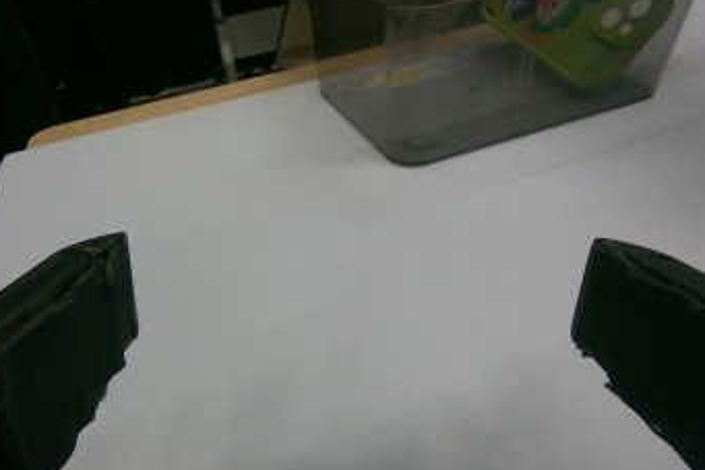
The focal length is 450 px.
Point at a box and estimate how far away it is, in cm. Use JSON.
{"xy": [460, 67], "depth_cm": 26.5}
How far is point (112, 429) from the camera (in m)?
0.179
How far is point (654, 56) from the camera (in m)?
0.313
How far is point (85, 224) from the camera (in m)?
0.291
